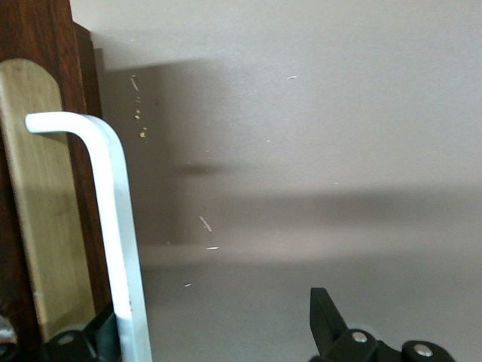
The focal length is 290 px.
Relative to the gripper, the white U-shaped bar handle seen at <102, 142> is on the left.
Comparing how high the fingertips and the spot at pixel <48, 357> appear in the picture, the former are higher.
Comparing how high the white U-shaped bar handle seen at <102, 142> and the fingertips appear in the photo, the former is higher.
